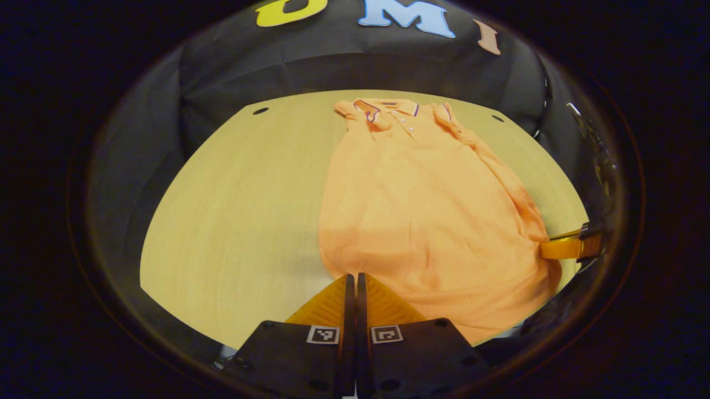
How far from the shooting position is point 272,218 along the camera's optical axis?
0.21 meters

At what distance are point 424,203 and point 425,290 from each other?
120 mm

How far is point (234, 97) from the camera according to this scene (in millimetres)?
529

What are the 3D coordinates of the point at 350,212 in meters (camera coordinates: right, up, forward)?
(-0.005, -0.013, 0.208)

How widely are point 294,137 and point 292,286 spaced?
0.32 m

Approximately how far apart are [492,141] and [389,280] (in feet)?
1.47

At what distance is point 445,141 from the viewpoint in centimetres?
30.1

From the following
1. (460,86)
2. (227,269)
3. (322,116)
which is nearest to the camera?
(227,269)

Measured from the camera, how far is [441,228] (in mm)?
186

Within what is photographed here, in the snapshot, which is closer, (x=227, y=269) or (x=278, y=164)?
(x=227, y=269)

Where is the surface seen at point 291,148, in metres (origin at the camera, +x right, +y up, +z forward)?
(-0.119, 0.118, 0.306)

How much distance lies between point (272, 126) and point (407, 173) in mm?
362

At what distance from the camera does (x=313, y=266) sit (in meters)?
0.17

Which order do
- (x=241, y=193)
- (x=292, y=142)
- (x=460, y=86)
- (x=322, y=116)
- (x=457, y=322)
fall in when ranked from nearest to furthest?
1. (x=457, y=322)
2. (x=241, y=193)
3. (x=292, y=142)
4. (x=322, y=116)
5. (x=460, y=86)

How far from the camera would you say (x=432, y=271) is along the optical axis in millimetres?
152

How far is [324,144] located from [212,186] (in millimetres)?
235

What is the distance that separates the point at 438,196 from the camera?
0.22m

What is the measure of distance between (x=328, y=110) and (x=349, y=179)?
12.18 inches

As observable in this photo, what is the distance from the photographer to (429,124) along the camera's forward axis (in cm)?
34.8

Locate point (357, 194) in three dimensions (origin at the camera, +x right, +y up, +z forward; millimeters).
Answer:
(4, 13, 224)

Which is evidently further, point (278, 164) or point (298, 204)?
point (278, 164)

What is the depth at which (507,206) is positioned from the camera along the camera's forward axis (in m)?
0.20
